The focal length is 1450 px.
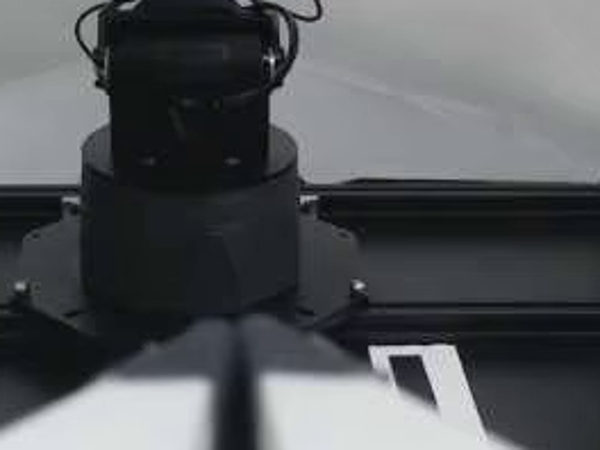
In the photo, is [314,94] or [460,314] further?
[314,94]

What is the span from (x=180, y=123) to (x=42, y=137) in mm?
395

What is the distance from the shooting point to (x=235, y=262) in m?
0.664

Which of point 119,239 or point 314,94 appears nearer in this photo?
point 119,239

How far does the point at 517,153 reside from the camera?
101.6cm

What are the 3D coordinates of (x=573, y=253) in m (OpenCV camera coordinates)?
(0.160, 0.017, 0.857)

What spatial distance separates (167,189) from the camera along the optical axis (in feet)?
2.125

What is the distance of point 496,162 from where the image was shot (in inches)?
39.71

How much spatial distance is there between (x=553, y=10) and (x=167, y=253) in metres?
0.417

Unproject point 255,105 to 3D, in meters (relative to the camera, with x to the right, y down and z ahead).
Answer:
(-0.020, -0.053, 0.640)

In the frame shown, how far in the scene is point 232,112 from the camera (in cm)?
63.3

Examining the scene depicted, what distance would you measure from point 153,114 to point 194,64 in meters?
0.033

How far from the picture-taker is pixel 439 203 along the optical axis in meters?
0.897

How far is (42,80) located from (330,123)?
0.209 m

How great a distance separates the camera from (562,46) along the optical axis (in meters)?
0.978

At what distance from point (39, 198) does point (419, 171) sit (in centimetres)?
27.6

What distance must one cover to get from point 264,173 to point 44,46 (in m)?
0.410

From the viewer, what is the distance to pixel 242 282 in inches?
26.39

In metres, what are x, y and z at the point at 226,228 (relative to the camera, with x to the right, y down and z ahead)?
(-0.033, 0.002, 0.654)

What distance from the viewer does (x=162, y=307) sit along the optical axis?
0.669 m
